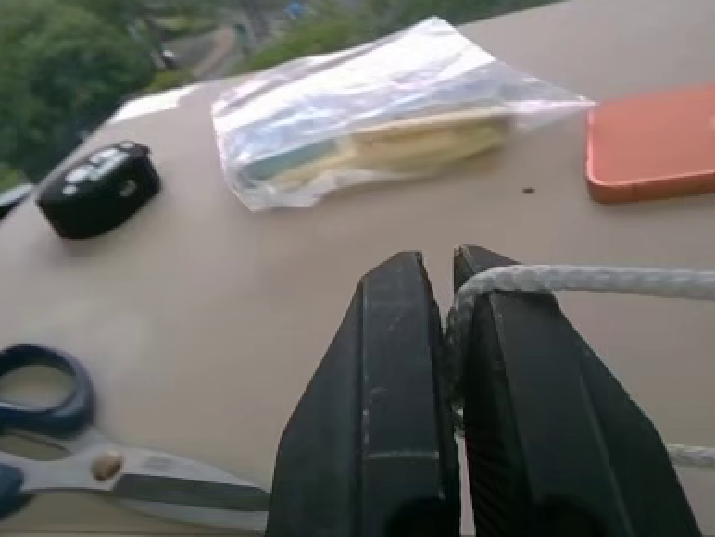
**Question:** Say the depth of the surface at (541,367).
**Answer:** About 6.6 cm.

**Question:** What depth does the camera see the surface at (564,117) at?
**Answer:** About 37.1 cm.

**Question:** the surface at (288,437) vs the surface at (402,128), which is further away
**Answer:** The surface at (402,128).

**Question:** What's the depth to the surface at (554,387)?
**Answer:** About 6.3 cm.

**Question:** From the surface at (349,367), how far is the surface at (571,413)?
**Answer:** About 2.0 cm.

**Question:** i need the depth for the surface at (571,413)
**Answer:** About 6.2 cm.

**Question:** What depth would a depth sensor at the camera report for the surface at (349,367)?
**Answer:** About 6.9 cm.

